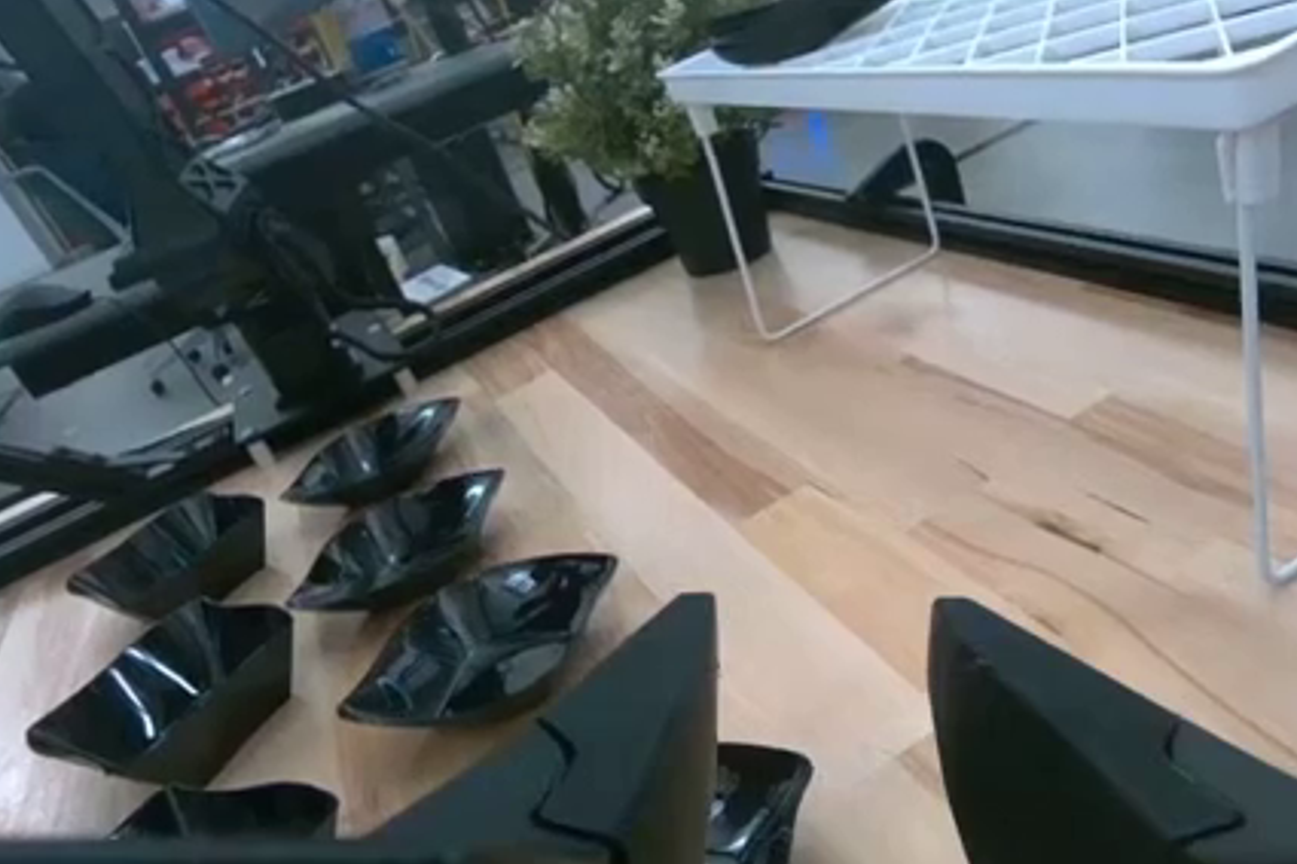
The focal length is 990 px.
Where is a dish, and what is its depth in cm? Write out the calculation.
Pixel: (468, 664)
Opposite edges: (340, 708), (596, 601)
Apparent size = sqrt((596 - 340)^2 + (708 - 601)^2) = 277 px
Physical size ≈ 9.8 cm
Distance from the camera = focal length * physical size / apparent size = 990 * 9.8 / 277 = 35.0 cm
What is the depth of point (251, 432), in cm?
65.7
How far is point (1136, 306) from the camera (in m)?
0.461
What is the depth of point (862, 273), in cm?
60.6
